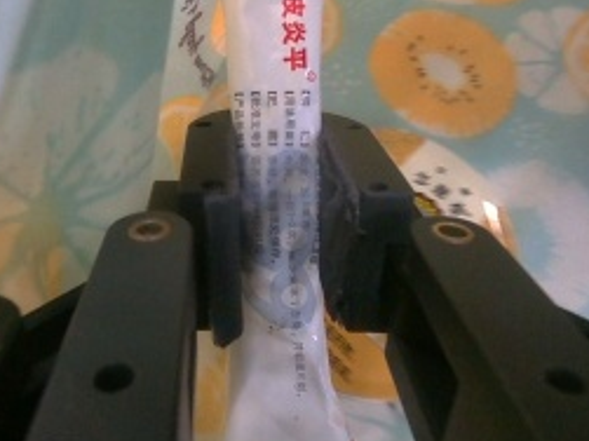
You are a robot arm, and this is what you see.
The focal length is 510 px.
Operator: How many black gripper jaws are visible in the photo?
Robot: Two jaws
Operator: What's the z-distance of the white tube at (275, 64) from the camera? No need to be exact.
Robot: 3 in
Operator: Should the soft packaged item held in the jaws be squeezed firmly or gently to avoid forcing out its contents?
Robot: Gently
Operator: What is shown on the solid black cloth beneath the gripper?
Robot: The cloth isn't solid black; it's blue-green with orange fruit patterns
